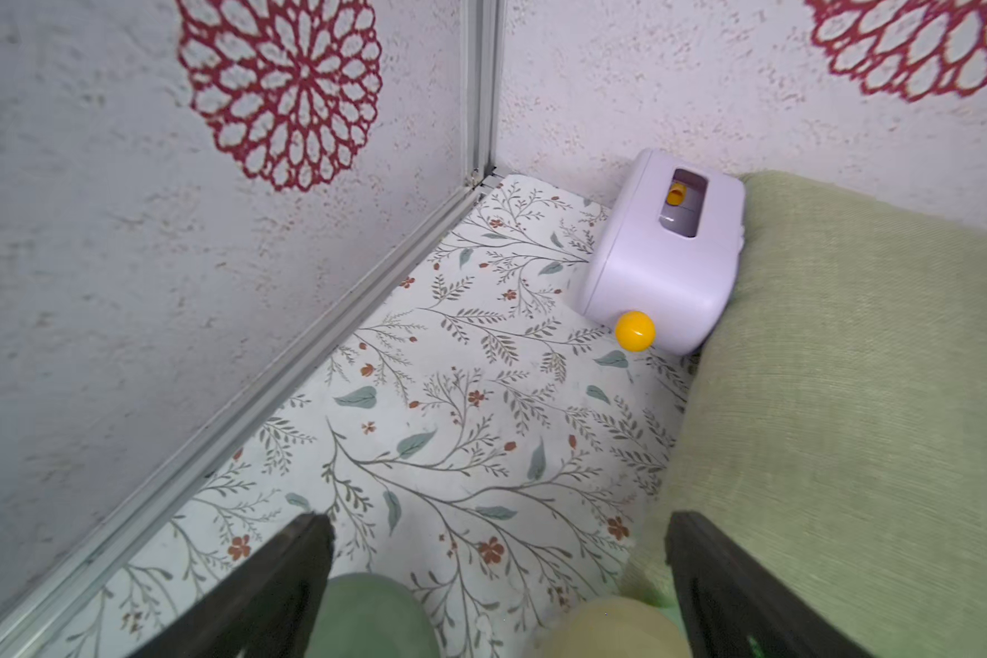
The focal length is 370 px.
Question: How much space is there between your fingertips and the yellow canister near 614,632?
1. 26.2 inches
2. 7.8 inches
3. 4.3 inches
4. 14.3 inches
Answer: 3

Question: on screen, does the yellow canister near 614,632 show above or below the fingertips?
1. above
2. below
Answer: 2

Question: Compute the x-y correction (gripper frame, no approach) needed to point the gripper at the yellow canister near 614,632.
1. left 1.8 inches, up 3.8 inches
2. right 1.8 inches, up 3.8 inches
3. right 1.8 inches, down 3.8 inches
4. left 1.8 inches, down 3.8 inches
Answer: 3

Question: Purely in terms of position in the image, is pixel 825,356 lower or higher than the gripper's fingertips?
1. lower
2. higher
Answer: 2

